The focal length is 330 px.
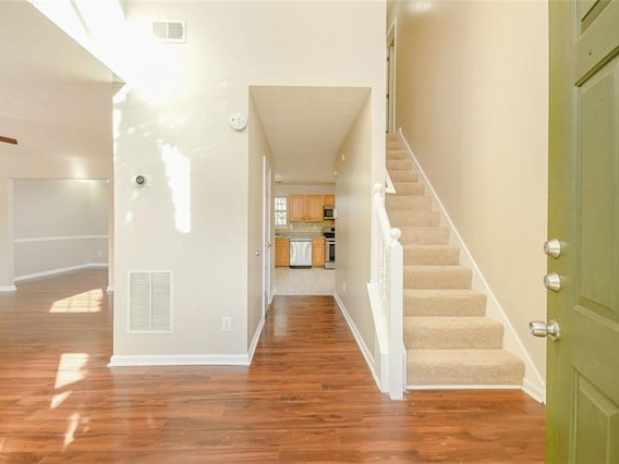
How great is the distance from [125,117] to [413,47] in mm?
4123

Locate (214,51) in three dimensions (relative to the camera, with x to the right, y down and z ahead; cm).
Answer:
(-79, -150, 275)

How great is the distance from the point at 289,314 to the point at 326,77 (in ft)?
9.54

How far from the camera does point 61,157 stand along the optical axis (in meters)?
5.81

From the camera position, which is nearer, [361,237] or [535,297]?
[535,297]

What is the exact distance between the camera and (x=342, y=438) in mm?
1858

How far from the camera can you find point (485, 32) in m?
2.91

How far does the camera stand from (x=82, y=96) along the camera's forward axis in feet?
10.1

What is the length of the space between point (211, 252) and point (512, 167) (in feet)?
8.21

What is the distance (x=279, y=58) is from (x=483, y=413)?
2.99 meters

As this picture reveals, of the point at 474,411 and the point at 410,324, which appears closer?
the point at 474,411

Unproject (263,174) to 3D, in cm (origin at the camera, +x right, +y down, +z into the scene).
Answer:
(-55, -68, 394)

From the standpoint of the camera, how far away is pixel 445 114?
367 centimetres

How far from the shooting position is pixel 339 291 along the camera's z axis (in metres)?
4.97

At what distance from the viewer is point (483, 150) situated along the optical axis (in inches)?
116

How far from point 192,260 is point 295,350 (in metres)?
1.28

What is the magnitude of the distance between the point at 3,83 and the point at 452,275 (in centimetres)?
424

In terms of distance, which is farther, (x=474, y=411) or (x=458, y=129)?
(x=458, y=129)

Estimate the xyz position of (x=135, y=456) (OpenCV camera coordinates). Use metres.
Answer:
(-0.91, 1.17, 1.73)

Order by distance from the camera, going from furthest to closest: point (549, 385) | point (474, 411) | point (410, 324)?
point (410, 324)
point (474, 411)
point (549, 385)

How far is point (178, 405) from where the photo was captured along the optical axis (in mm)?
2203

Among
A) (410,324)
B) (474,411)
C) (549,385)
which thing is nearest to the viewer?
(549,385)

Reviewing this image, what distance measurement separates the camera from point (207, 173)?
280 centimetres
